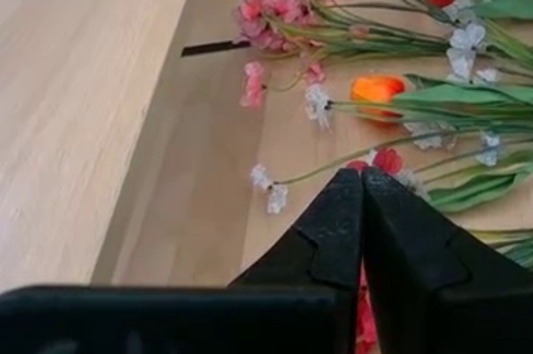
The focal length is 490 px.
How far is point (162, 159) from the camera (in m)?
0.39
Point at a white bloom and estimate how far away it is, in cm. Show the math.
Location: (317, 98)
Opposite edges: (317, 84), (317, 122)
Span in the image = 122 - 84 = 38 px
Real span ≈ 2.9 cm
Distance from the camera = focal length * real span / span in the image = 490 * 2.9 / 38 = 37.4 cm
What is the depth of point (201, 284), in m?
0.31
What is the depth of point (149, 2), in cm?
26.8
